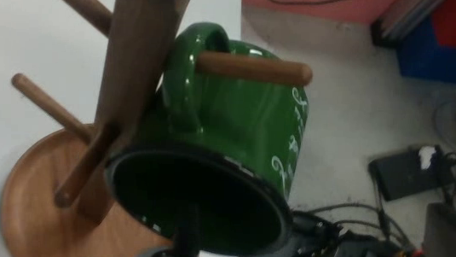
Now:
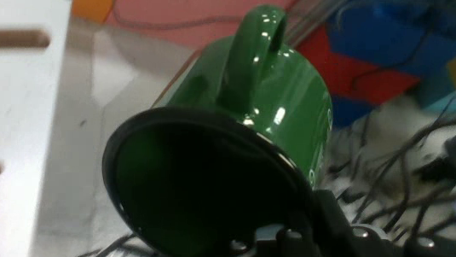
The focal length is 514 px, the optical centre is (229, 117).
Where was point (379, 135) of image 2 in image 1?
out of view
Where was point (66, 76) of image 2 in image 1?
hidden
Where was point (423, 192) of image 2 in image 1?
out of view
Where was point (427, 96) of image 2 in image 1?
out of view
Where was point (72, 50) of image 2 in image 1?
hidden
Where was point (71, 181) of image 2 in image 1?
hidden
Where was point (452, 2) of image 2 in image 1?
out of view
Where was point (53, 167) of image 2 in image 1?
hidden
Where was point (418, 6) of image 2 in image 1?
out of view
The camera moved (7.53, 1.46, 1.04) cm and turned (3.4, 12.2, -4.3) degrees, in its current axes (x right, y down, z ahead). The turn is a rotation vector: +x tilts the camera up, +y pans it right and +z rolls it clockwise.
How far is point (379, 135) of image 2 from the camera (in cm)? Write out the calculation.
In image 1: out of view, so can't triangulate
Depth ≈ 171.6 cm
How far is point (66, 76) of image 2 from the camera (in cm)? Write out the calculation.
In image 1: hidden, so can't triangulate
Depth ≈ 123.6 cm
